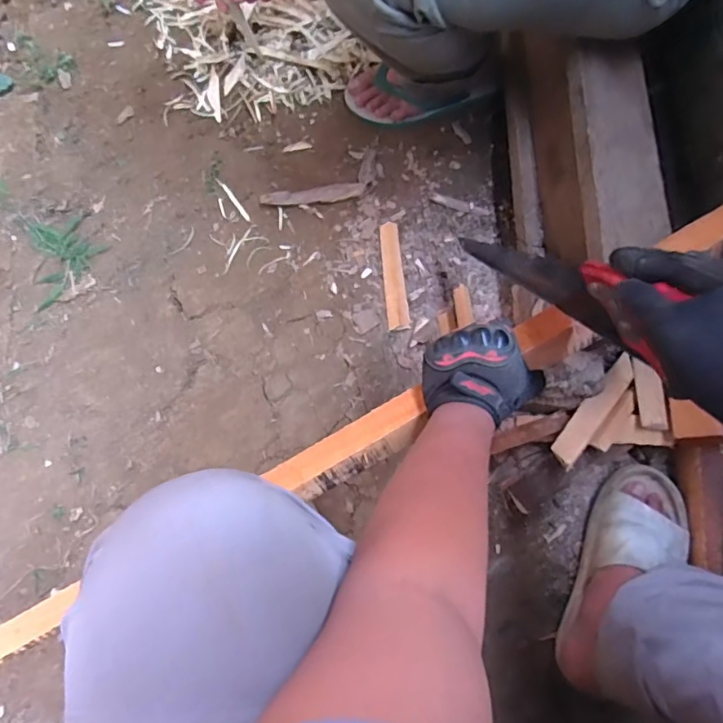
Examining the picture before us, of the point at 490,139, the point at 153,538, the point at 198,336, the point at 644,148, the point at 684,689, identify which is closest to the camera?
the point at 153,538

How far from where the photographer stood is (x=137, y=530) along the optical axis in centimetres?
28.2

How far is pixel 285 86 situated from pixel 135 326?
477mm

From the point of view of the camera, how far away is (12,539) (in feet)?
2.494

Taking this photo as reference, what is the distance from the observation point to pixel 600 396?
0.740 meters

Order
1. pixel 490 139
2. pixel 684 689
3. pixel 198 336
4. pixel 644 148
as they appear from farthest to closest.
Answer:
pixel 490 139
pixel 198 336
pixel 644 148
pixel 684 689

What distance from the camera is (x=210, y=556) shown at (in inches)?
10.27

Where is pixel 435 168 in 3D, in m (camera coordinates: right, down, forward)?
(0.125, -0.328, 0.921)

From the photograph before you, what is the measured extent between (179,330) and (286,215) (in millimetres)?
257

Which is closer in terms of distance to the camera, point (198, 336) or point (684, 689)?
point (684, 689)

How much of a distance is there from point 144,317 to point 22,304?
0.631 ft

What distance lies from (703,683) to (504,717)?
270 mm

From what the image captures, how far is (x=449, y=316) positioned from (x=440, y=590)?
0.598 metres

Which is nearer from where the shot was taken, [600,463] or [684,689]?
[684,689]

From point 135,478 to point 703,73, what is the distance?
1061 mm

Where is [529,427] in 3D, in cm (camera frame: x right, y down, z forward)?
(23.5, 9.2, 76.0)

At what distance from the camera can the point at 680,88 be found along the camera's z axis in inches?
35.10

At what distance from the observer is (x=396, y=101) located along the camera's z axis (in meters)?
0.900

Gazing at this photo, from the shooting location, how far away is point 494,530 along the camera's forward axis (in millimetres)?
755

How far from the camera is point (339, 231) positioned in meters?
0.893

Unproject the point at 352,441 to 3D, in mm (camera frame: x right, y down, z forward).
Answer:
(-10, 86, 584)

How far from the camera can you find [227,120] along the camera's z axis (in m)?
0.929
